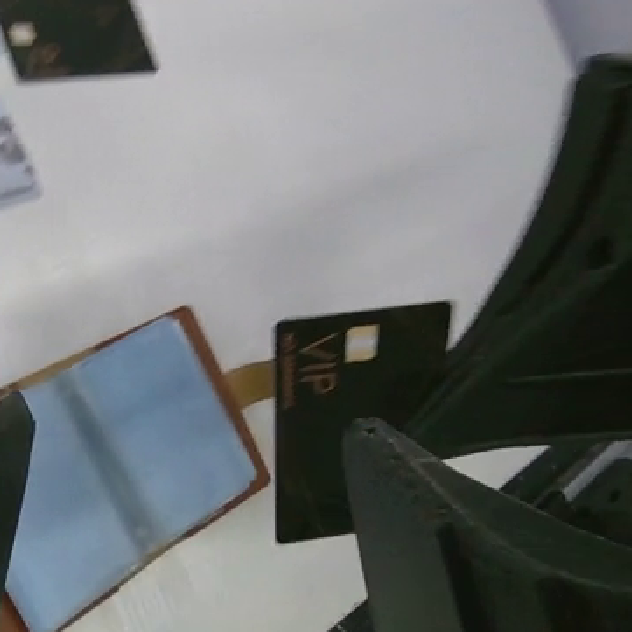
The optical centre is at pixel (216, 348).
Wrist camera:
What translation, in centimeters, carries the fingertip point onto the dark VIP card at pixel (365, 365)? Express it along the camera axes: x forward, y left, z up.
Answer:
(5.6, -5.1, 1.4)
